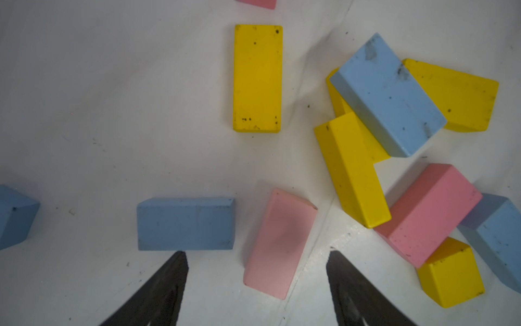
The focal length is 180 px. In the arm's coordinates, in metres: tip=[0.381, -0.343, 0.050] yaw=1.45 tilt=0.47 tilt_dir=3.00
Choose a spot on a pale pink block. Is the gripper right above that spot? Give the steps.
Pale pink block: pixel (290, 214)
Spot straight below the gripper: (258, 244)
Error right in the picture ≈ 0.021 m
Error up in the picture ≈ 0.018 m
Picture right, in the arm's axes = (cos(yaw), sin(yaw)) = (cos(1.45), sin(1.45)) = (0.121, 0.993)
Picture up, in the arm's axes = (-sin(yaw), cos(yaw)) = (-0.993, 0.121)
Move = error right × picture right + error up × picture up = 0.021 × (0.121, 0.993) + 0.018 × (-0.993, 0.121) = (-0.015, 0.023) m
Target = tip + move = (0.381, -0.343) + (-0.015, 0.023) = (0.366, -0.320) m
Length of the move = √((-0.015)² + 0.023²) = 0.027 m
Lined up (within 0.02 m)? 0.027 ≥ 0.02, so no
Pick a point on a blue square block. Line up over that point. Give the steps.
Blue square block: pixel (373, 82)
Spot straight below the gripper: (258, 244)
Error right in the picture ≈ 0.062 m
Error up in the picture ≈ 0.088 m
Picture right, in the arm's axes = (cos(yaw), sin(yaw)) = (cos(1.45), sin(1.45)) = (0.121, 0.993)
Picture up, in the arm's axes = (-sin(yaw), cos(yaw)) = (-0.993, 0.121)
Move = error right × picture right + error up × picture up = 0.062 × (0.121, 0.993) + 0.088 × (-0.993, 0.121) = (-0.080, 0.072) m
Target = tip + move = (0.381, -0.343) + (-0.080, 0.072) = (0.301, -0.271) m
Length of the move = √((-0.080)² + 0.072²) = 0.108 m
Already lined up (within 0.02 m)? 0.108 ≥ 0.02, so no
